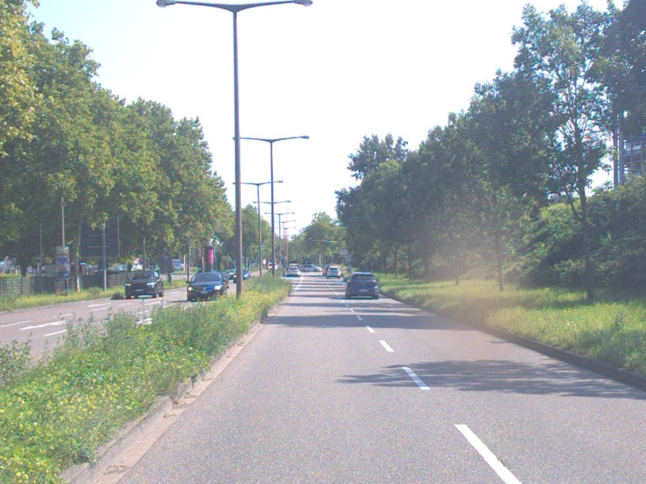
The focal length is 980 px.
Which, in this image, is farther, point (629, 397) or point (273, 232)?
point (273, 232)

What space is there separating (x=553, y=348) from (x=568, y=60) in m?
13.7

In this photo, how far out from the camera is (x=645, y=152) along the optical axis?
39842 mm

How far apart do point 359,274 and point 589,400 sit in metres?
41.1

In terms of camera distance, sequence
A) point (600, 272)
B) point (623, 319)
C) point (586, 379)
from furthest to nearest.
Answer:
point (600, 272) > point (623, 319) > point (586, 379)

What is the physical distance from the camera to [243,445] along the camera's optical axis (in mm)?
8682

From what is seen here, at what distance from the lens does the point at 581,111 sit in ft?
104

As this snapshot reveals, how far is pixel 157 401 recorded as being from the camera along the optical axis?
9.82 metres

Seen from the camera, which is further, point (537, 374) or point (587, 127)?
point (587, 127)

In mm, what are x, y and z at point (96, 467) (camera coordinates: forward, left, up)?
(7048, 1621, -1540)

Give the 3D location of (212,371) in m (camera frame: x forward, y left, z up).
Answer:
(13.94, 1.57, -1.76)

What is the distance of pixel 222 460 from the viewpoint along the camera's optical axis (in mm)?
8082

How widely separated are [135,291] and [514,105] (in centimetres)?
3551

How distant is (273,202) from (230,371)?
53.0 meters

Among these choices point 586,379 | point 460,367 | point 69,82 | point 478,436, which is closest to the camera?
point 478,436

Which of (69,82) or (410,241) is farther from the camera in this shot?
(410,241)

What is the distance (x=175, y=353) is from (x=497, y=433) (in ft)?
18.3

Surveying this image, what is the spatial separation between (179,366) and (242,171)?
21.6m

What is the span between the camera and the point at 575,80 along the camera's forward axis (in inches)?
1152

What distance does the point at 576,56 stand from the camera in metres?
28.8

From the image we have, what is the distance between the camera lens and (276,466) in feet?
25.6

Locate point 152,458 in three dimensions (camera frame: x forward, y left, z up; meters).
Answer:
(8.09, 1.40, -1.70)

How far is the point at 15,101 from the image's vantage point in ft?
95.4
